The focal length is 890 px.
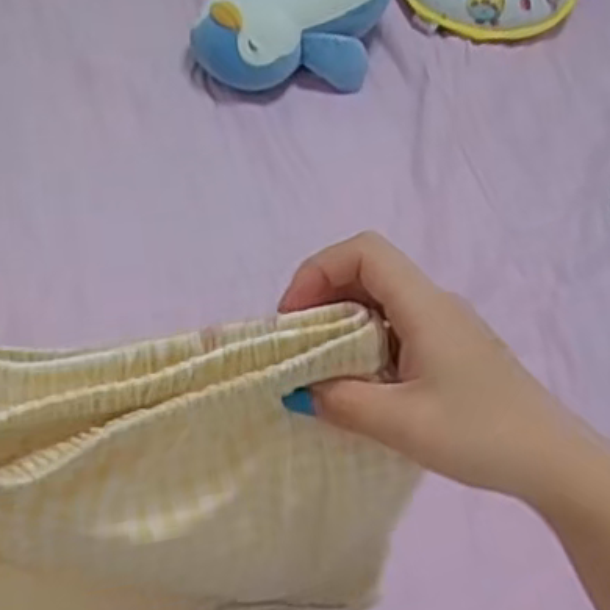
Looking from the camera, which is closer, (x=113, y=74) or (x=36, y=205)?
(x=36, y=205)

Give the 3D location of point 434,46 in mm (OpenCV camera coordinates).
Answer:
(186, -373, 1286)

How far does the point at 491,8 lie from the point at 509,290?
450mm

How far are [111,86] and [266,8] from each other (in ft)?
0.780

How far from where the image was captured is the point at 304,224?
110.6 cm

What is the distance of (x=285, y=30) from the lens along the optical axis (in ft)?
3.778

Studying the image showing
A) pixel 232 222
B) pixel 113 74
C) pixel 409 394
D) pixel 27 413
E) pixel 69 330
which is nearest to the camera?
pixel 27 413

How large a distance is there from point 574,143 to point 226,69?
481 millimetres

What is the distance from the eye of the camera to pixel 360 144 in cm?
117.8

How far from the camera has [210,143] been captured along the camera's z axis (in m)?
1.173

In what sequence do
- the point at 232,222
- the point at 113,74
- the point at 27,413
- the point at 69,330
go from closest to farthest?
the point at 27,413 < the point at 69,330 < the point at 232,222 < the point at 113,74

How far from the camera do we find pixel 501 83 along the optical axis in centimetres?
126.6

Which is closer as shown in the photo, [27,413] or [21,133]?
[27,413]

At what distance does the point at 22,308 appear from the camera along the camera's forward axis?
3.298 feet

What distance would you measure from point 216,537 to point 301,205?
0.793 metres

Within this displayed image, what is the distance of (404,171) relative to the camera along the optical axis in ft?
3.785

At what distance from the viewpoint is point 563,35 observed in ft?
4.337

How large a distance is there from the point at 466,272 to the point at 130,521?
77.3cm

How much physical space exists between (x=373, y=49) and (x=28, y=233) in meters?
0.542

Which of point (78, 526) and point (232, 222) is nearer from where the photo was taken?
point (78, 526)

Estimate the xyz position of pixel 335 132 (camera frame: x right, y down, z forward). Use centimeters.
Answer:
(4.1, -23.0, 118.9)

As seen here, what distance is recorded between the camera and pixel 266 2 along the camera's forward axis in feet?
3.744

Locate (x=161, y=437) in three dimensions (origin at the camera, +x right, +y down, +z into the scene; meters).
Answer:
(-0.053, 0.050, 0.334)
